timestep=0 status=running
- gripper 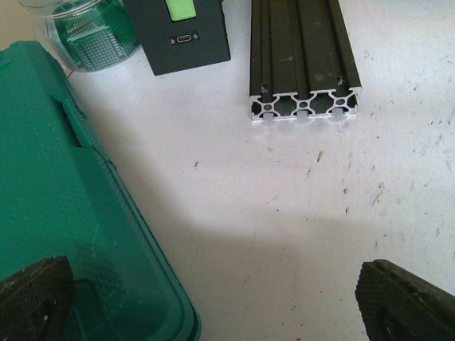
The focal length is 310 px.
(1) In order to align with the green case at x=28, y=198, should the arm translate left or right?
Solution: left
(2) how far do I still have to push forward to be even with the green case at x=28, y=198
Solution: roughly 37 millimetres
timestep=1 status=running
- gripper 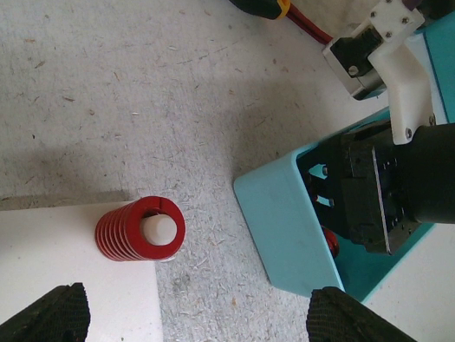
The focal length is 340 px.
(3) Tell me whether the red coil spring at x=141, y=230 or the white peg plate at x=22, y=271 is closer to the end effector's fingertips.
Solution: the red coil spring
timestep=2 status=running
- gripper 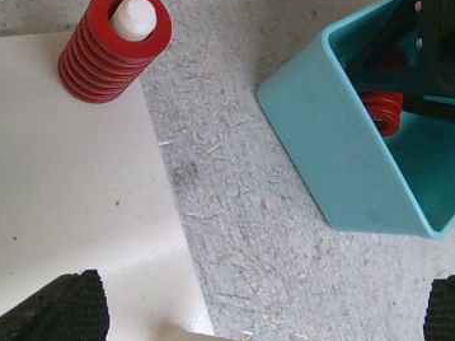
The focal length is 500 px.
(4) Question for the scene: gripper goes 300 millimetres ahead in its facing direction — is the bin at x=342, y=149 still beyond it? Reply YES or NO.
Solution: NO
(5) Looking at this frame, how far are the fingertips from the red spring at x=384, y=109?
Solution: roughly 168 millimetres
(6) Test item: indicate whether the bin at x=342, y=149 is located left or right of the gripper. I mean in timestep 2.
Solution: right
